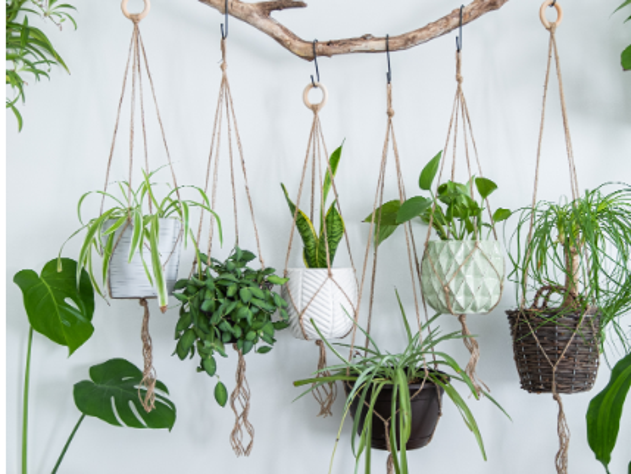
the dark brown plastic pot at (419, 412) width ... 15 centimeters
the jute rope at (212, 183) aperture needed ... 11 centimeters
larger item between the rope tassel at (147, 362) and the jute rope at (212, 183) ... The jute rope
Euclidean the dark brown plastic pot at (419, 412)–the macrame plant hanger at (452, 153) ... 48 centimeters
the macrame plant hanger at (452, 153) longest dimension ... 73 centimeters
